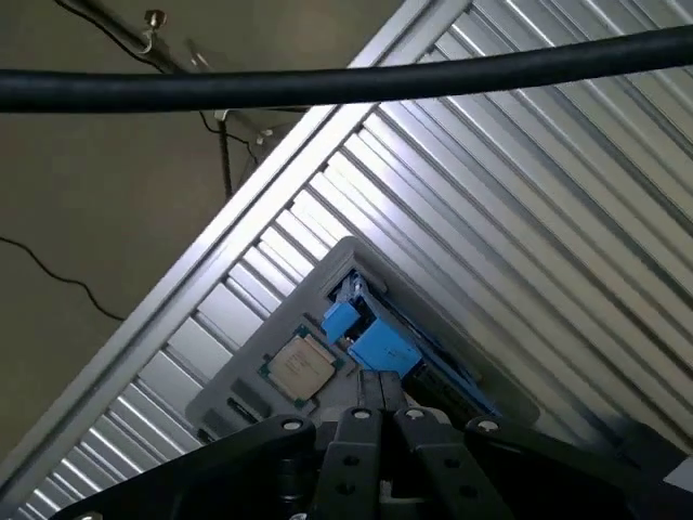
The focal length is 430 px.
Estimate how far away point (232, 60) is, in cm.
118.1
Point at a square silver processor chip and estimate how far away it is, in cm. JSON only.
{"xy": [302, 365], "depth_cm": 32.8}
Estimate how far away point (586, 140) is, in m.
0.326
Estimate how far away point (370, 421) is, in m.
0.107
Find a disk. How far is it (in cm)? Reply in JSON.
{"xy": [374, 342], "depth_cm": 18.1}
